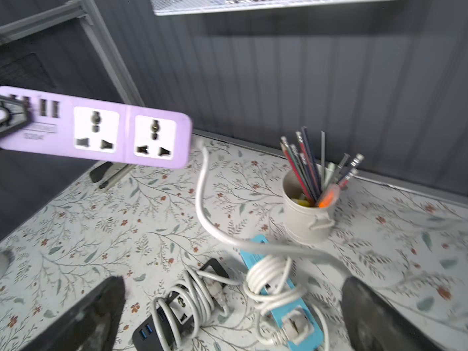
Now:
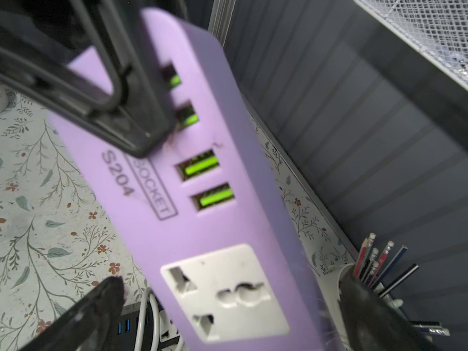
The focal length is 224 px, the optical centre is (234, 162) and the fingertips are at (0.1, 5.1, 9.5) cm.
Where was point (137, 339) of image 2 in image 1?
[158, 334]
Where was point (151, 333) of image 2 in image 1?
[169, 324]
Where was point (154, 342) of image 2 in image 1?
[174, 330]
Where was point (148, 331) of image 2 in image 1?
[166, 324]
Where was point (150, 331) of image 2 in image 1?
[167, 323]
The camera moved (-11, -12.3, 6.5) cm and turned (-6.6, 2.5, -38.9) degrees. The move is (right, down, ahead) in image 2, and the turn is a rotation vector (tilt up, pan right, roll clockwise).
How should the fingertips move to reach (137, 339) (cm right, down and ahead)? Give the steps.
Match in image 1: (158, 334)
Lens distortion: small
With the camera's turn undone = (158, 334) rotated by (6.6, -2.5, 38.9) degrees = (72, 218)
Parallax in y = 218 − 339 = -121 px
Pixels from centre = 218 − 162 = 56 px
Depth = (focal length × move down − pixels from centre × move ahead) / parallax = (224 × (-12.3) − 56 × 6.5) / (-121) = (-2755.2 − 364) / (-121) = -3119.2 / (-121) = 25.8 cm
Right of the camera ≈ -11.2 cm
Down from the camera ≈ 19.1 cm
From the fingertips = (right, down, depth) − fingertips = (-11.2, 19.1, 25.8) − (0.1, 5.1, 9.5) = (-11.3, 14.0, 16.3) cm
Between the fingers? no
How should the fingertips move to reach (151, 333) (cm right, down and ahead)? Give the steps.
Match in image 1: (169, 324)
Lens distortion: small
With the camera's turn undone = (169, 324) rotated by (6.6, -2.5, 38.9) degrees = (86, 218)
Parallax in y = 218 − 333 = -115 px
Pixels from centre = 218 − 162 = 56 px
Depth = (focal length × move down − pixels from centre × move ahead) / parallax = (224 × (-12.3) − 56 × 6.5) / (-115) = (-2755.2 − 364) / (-115) = -3119.2 / (-115) = 27.1 cm
Right of the camera ≈ -10.1 cm
Down from the camera ≈ 19.4 cm
From the fingertips = (right, down, depth) − fingertips = (-10.1, 19.4, 27.1) − (0.1, 5.1, 9.5) = (-10.2, 14.3, 17.6) cm
Between the fingers? no
